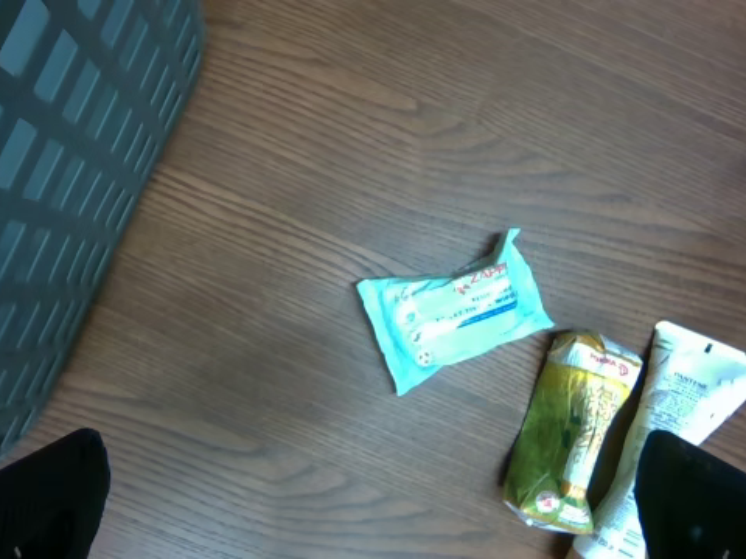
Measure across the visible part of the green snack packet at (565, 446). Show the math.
Real size ≈ 13.7 cm
Edges: (542, 527), (599, 333)
Apparent size = sqrt((599 - 542)^2 + (527 - 333)^2) = 202 px
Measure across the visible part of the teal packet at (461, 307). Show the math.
Real size ≈ 12.4 cm
Edges: (376, 340), (534, 280)
Apparent size = sqrt((534 - 376)^2 + (340 - 280)^2) = 169 px
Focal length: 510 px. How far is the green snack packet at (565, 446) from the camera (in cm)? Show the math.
Distance = focal length * real size / apparent size = 510 * 13.7 / 202 = 34.6 cm
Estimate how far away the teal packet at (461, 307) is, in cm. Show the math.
Distance = focal length * real size / apparent size = 510 * 12.4 / 169 = 37.4 cm
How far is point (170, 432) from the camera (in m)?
0.358
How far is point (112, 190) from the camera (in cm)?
29.8
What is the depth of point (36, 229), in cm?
22.9
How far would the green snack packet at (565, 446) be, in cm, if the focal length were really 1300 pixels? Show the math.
Distance = focal length * real size / apparent size = 1300 * 13.7 / 202 = 88.2 cm
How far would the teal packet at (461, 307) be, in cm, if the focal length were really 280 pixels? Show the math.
Distance = focal length * real size / apparent size = 280 * 12.4 / 169 = 20.5 cm
